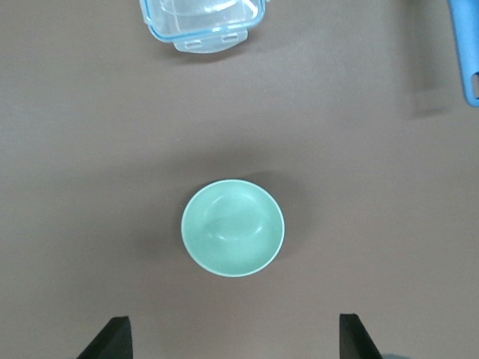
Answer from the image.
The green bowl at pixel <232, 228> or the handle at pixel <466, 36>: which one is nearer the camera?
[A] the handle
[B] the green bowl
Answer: [A] the handle
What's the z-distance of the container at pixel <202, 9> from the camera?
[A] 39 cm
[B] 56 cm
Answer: [A] 39 cm
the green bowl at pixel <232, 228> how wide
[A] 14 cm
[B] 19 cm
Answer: [A] 14 cm
